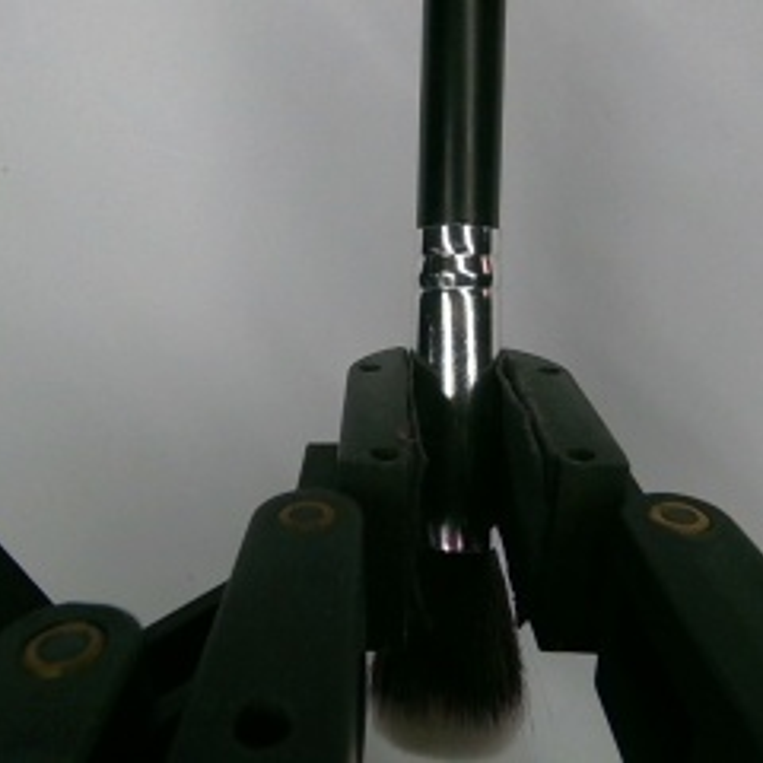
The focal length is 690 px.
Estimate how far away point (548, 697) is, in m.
0.167
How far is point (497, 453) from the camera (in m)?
0.088
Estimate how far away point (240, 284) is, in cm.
16.6
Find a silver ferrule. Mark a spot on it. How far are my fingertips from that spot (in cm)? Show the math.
Where the fingertips would meet: at (447, 421), depth: about 11.2 cm
Silver ferrule: at (456, 348), depth: about 8.3 cm
Ahead = object depth - fingertip depth = 8.3 - 11.2 = -2.9 cm
Right of the fingertips: about -0.1 cm
Down from the fingertips: about -1.1 cm
Total distance = sqrt(ahead^2 + right^2 + down^2) = sqrt((-2.9)^2 + (-0.1)^2 + (-1.1)^2) = 3.1 cm
